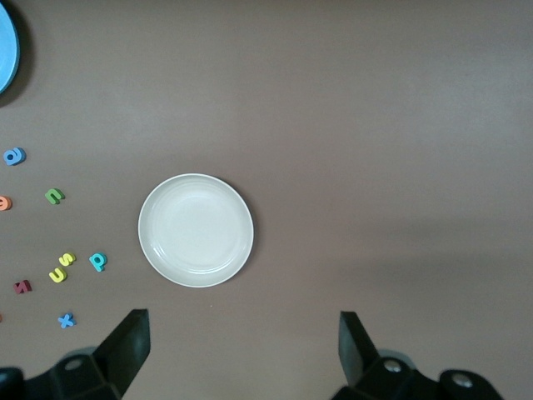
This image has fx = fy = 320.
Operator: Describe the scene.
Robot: A white plate sits on a plain grey-brown surface, with small colourful letter-shaped pieces scattered to its left. Part of a round blue object shows at the top left. Two black gripper fingers reach in from the bottom edge.
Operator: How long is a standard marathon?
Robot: A standard marathon is about 42.2 kilometres long.
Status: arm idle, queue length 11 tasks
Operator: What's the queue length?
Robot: 11 tasks
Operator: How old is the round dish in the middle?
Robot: I can't tell its age from the photo.
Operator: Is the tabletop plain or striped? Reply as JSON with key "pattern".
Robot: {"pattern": "plain"}
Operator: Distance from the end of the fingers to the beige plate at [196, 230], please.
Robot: 0.420 meters
